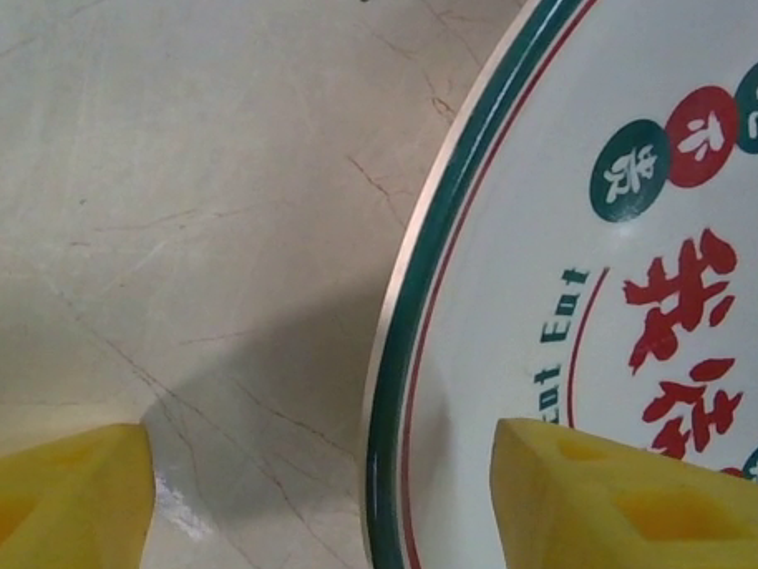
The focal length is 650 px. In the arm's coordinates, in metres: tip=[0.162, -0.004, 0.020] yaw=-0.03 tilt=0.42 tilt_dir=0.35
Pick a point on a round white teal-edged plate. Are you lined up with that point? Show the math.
Round white teal-edged plate: at (626, 271)
Spot straight below the gripper: (301, 423)
Error right in the picture ~ 0.054 m
Error up in the picture ~ 0.020 m
Picture right, in the arm's axes = (cos(yaw), sin(yaw)) = (cos(-0.03), sin(-0.03)) = (1.000, -0.030)
Picture up, in the arm's axes = (-sin(yaw), cos(yaw)) = (0.030, 1.000)
Move = error right * picture right + error up * picture up = 0.054 * (1.000, -0.030) + 0.020 * (0.030, 1.000) = (0.055, 0.018) m
Goal = tip + move = (0.162, -0.004) + (0.055, 0.018) = (0.217, 0.014) m
Distance to move = sqrt(0.055**2 + 0.018**2) = 0.058 m
Lined up (within 0.02 m)? 0.058 >= 0.02, so no
